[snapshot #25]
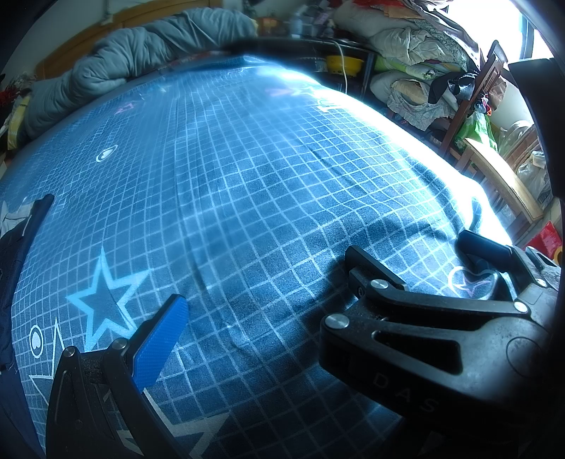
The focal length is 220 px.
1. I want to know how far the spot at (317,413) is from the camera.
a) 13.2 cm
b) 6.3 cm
b) 6.3 cm
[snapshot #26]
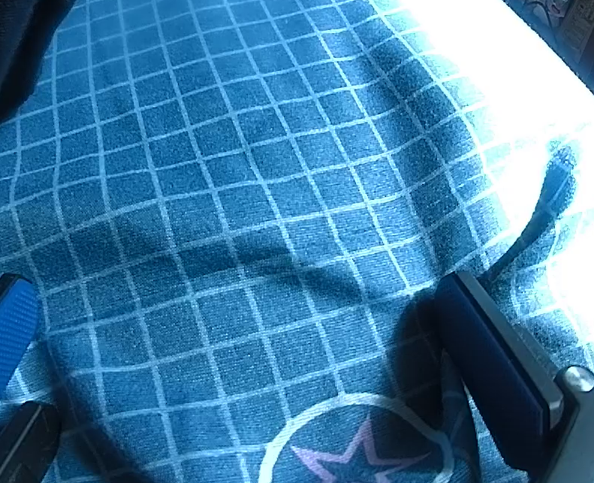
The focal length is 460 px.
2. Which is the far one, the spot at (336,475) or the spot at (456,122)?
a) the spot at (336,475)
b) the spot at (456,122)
b) the spot at (456,122)
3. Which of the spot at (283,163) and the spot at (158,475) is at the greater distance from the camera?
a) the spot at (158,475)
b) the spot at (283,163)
b) the spot at (283,163)
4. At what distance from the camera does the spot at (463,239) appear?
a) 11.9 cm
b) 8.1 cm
a) 11.9 cm
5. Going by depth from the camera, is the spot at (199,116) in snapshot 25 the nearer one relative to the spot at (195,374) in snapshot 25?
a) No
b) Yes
a) No
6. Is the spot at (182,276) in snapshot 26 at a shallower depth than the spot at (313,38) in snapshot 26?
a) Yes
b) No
a) Yes
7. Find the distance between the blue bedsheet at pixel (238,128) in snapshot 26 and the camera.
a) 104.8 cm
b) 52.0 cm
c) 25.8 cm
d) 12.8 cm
d) 12.8 cm
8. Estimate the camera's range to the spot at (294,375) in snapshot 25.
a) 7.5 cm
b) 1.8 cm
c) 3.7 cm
a) 7.5 cm
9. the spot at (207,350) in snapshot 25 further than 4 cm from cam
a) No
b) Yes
b) Yes
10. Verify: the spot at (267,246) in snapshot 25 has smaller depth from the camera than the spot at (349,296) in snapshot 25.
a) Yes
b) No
b) No
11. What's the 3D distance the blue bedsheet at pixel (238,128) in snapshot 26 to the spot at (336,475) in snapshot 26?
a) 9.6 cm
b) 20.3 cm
a) 9.6 cm
